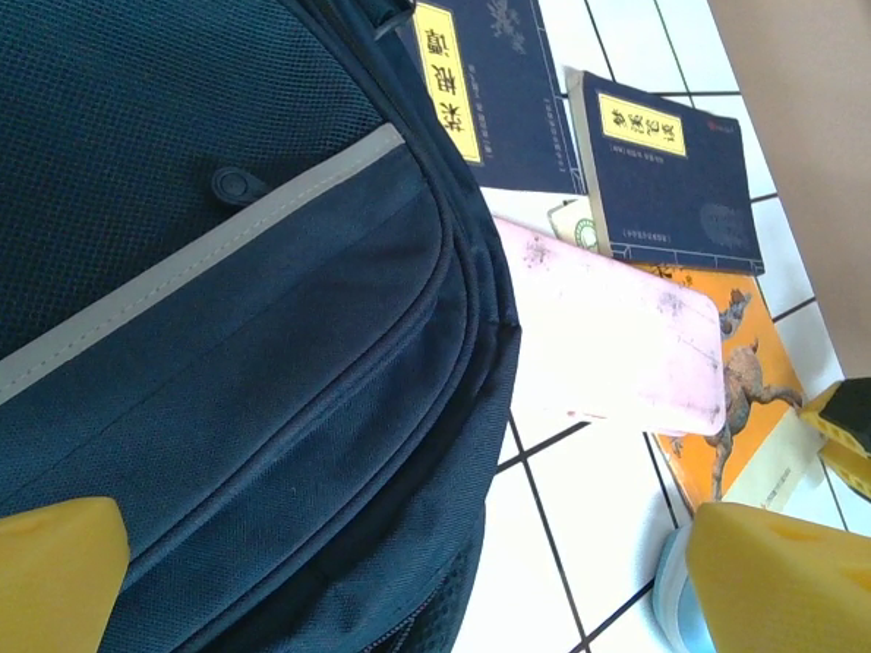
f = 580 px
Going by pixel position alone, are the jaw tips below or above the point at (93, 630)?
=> The jaw tips appear above the point at (93, 630) in the photo.
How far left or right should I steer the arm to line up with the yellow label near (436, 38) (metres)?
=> About 0.017 metres right.
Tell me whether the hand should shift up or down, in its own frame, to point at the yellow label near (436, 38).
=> Go up.
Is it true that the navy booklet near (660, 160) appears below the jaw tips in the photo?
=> No.
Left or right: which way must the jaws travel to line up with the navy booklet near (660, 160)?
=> That's right.
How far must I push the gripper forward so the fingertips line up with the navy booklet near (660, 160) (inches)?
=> 13.9 inches more.
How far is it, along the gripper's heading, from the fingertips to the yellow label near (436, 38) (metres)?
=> Approximately 0.285 metres.
